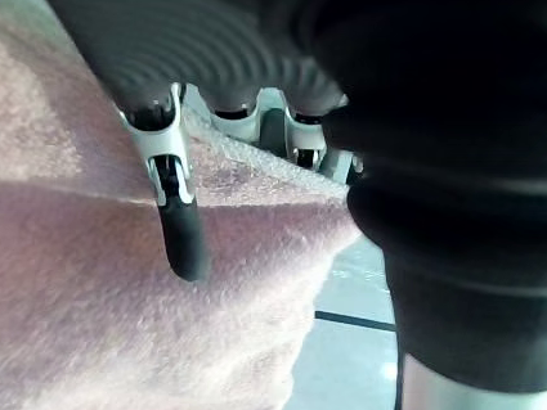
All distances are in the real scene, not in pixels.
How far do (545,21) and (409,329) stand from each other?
0.162ft

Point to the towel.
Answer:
[62, 356]

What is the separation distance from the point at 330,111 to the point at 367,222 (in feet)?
0.066

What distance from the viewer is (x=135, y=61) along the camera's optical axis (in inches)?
3.28

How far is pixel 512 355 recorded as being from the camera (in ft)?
0.188

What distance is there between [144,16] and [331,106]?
1.63 inches

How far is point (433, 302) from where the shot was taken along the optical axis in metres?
0.061

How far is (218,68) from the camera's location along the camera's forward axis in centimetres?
8.2

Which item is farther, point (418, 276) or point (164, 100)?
point (164, 100)

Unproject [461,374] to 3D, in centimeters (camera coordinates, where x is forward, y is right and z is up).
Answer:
(6.2, 3.2, -2.9)

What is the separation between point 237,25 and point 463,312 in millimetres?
59

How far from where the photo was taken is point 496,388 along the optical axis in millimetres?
60

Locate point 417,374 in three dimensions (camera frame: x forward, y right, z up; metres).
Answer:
(0.069, 0.027, -0.032)

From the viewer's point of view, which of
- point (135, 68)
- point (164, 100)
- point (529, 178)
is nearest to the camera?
point (529, 178)

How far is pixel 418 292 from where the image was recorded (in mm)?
63

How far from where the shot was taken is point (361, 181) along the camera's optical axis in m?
0.070

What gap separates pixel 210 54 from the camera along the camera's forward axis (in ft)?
0.253
